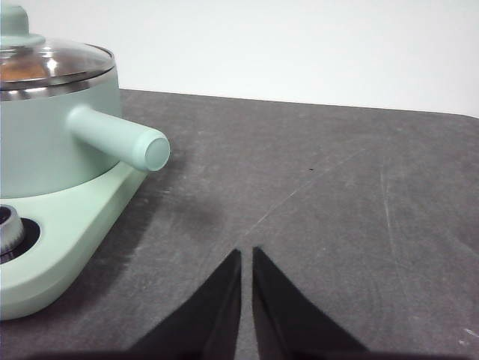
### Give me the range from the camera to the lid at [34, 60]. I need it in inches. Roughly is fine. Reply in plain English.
In this image, the depth of the lid at [34, 60] is roughly 10 in.

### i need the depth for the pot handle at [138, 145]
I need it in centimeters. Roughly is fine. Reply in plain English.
The estimated depth of the pot handle at [138, 145] from the camera is 23 cm.

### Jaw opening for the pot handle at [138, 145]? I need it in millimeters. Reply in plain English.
To fit around the pot handle at [138, 145], the fingers should spread 27 mm.

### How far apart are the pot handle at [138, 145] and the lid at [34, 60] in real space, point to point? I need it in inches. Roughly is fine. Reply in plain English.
The distance from the pot handle at [138, 145] to the lid at [34, 60] is 5 in.

